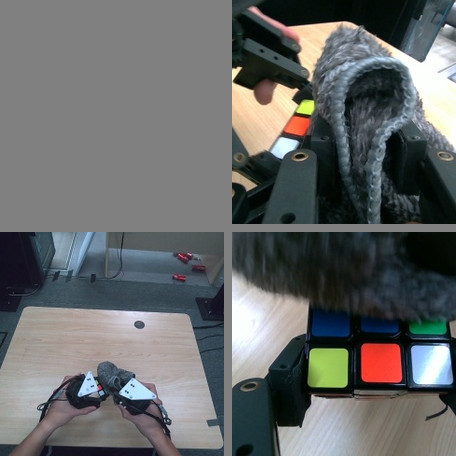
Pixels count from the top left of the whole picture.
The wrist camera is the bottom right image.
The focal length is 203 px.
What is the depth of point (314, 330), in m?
0.072
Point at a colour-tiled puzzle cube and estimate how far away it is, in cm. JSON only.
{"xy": [380, 363], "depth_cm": 6.6}
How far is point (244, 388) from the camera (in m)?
0.065
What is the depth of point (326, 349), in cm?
6.8
